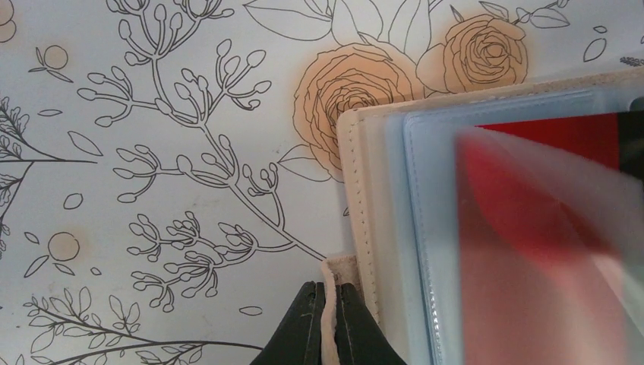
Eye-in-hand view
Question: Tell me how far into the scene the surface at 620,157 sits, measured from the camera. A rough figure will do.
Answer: 10 centimeters

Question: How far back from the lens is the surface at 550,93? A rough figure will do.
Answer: 10 centimeters

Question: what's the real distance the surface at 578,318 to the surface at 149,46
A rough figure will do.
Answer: 14 centimeters

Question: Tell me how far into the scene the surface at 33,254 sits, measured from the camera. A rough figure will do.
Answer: 10 centimeters

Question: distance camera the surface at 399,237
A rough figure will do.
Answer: 10 centimeters

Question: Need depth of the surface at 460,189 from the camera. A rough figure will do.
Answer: 9 centimeters

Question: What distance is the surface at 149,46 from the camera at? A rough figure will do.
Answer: 9 centimeters

